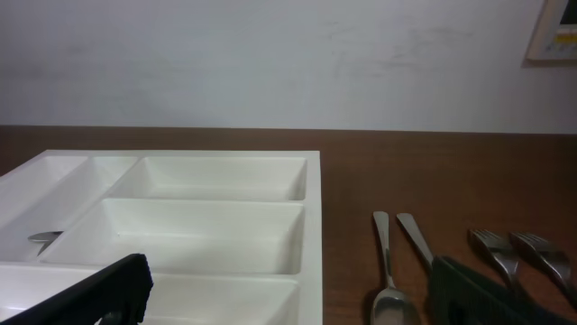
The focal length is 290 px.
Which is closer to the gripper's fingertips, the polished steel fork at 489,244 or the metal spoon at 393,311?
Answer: My pick is the metal spoon.
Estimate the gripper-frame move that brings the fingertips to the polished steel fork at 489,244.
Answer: Move the gripper 219 mm to the right, 139 mm down and 177 mm forward.
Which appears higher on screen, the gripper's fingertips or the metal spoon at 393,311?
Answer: The gripper's fingertips are higher in the picture.
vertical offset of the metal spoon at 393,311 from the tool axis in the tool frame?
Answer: The up/down offset of the metal spoon at 393,311 from the tool axis, in the end effector's frame, is 158 mm down.
